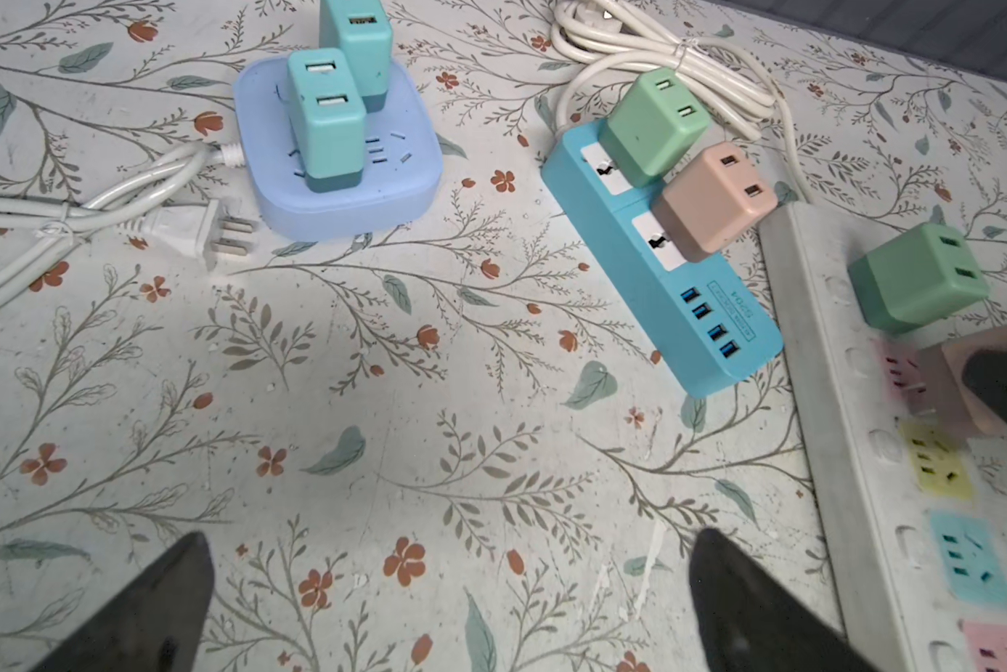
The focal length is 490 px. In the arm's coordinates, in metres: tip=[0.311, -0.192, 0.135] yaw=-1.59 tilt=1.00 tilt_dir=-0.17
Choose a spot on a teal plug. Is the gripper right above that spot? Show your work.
Teal plug: pixel (326, 111)
Going straight down, the gripper lands at: (376, 571)
Gap right in the image ≈ -0.038 m
Gap up in the image ≈ 0.151 m
Image right, in the arm's axes = (cos(yaw), sin(yaw)) = (cos(-1.59), sin(-1.59)) = (-0.019, -1.000)
Image up, in the arm's axes = (-sin(yaw), cos(yaw)) = (1.000, -0.019)
Move = gap right × image right + gap up × image up = -0.038 × (-0.019, -1.000) + 0.151 × (1.000, -0.019) = (0.152, 0.035) m
New position = tip + move = (0.311, -0.192) + (0.152, 0.035) = (0.463, -0.157) m
Distance to move = √(0.152² + 0.035²) = 0.156 m
Lined up (within 0.02 m)? 0.156 ≥ 0.02, so no
